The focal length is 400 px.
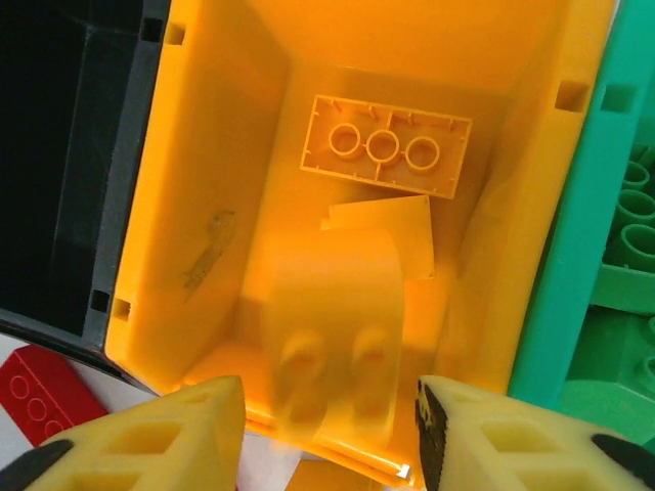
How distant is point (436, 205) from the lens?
0.178 meters

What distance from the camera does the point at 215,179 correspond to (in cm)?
15.2

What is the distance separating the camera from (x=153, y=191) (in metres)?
0.126

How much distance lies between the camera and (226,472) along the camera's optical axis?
3.14 inches

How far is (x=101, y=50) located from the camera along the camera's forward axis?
21.7cm

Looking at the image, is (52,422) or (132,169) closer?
(132,169)

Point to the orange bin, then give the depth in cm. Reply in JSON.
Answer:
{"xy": [205, 185], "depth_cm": 14.6}

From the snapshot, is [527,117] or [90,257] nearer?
[527,117]

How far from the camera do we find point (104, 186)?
8.72 inches

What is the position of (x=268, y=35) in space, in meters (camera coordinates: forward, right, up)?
(0.160, -0.022, 0.085)

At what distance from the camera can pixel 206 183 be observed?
0.146 meters

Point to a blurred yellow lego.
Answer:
(329, 326)

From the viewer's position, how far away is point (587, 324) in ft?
0.431

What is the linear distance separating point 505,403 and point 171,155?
11.2 centimetres

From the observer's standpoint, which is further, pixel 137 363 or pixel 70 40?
pixel 70 40

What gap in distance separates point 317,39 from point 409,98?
0.154ft

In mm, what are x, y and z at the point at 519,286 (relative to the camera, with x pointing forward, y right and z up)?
(103, 51, -10)

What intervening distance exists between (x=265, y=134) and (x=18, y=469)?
152mm

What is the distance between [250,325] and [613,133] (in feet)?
0.540
